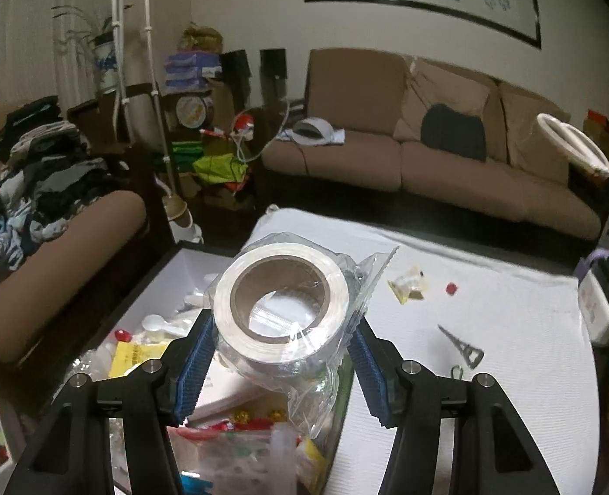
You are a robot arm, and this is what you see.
- Is it the case that the packet at column 406, row 287 is closer to the camera than the spot at pixel column 222, row 24? Reply YES or NO.
- YES
- I'd like to know which is nearer the camera: the box at column 165, row 271 or the spot at pixel column 459, row 178.
- the box at column 165, row 271
- bagged tape visible? Reply YES or NO.
- YES
- checking depth order, the spot at pixel column 427, row 96 or the spot at pixel column 136, row 216 nearer the camera?
- The spot at pixel column 136, row 216 is closest.
- Is it the spot at pixel column 432, row 112 or the spot at pixel column 218, row 393 that's closer to the camera?
- The spot at pixel column 218, row 393 is closest.
